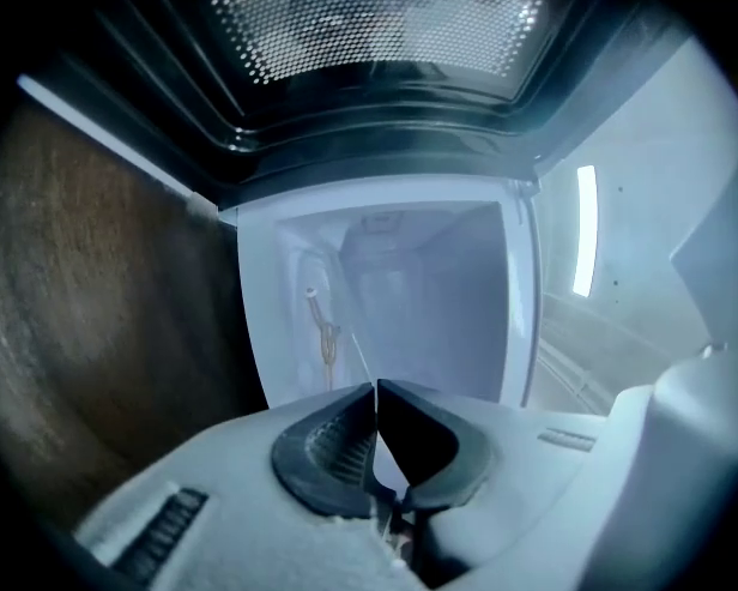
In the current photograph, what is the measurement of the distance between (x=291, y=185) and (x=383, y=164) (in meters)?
0.058

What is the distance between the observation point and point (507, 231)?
114mm

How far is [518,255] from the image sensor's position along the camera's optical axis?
0.116 m

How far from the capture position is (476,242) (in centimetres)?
15.4

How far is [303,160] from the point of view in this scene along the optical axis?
0.086 metres

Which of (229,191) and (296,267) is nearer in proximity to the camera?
(229,191)

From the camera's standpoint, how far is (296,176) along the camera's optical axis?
94 mm

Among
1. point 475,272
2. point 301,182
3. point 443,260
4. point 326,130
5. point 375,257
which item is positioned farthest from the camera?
point 375,257

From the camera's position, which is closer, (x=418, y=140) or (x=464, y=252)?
(x=418, y=140)

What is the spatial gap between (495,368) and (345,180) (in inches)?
7.69

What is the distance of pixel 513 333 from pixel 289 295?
190 mm

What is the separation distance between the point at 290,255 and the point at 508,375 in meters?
0.221

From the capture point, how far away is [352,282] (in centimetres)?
38.3

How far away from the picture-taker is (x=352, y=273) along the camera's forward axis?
14.99 inches

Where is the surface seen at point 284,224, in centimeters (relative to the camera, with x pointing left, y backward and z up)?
(6.6, -12.9, 5.6)

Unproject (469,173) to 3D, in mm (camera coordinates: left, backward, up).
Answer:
(-67, -99, 82)

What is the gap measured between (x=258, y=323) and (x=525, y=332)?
217 millimetres

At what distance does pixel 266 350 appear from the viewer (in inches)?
5.27

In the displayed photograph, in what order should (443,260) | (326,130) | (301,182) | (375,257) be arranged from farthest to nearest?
1. (375,257)
2. (443,260)
3. (301,182)
4. (326,130)

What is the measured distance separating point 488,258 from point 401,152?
0.112 metres

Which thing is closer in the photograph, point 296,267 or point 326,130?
point 326,130

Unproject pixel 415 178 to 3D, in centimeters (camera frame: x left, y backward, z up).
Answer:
(-3.1, -10.8, 8.0)

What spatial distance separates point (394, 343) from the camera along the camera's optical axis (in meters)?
0.394
